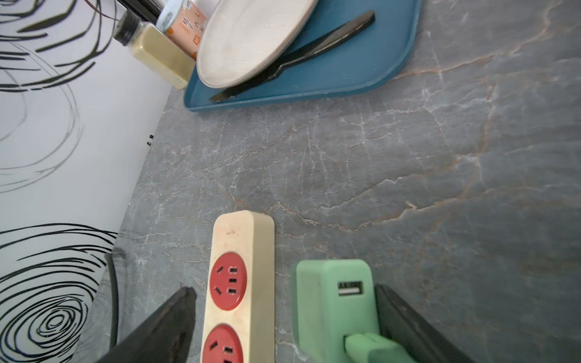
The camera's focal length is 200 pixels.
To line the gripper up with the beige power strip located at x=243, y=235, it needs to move 33 mm to the left.
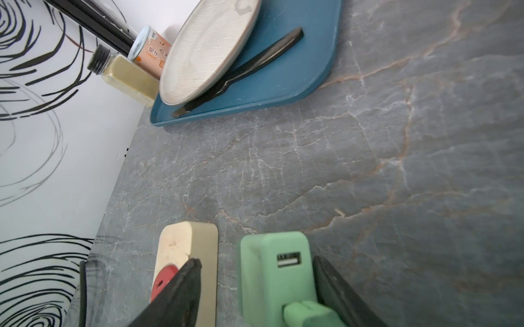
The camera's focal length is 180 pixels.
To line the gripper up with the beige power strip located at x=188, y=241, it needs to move 53 mm to the left.
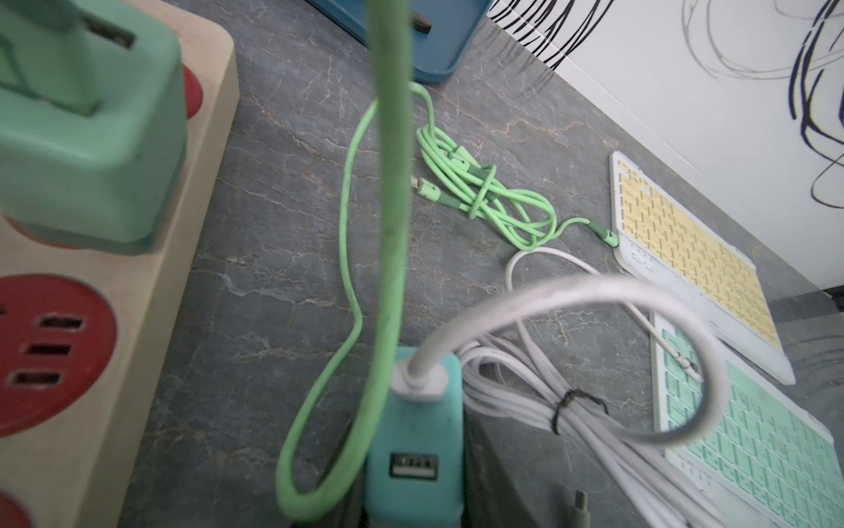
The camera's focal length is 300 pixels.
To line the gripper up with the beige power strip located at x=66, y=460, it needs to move 83 mm to the left.
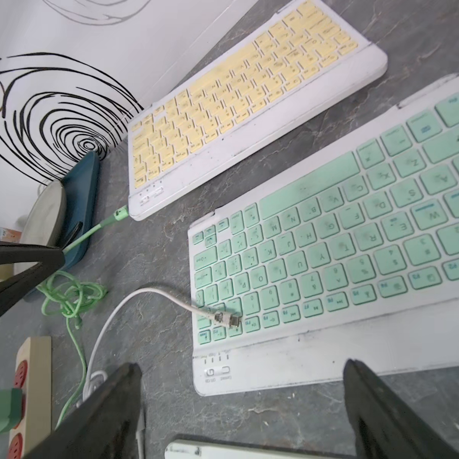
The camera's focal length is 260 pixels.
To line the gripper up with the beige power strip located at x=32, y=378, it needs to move 294 mm to the left.
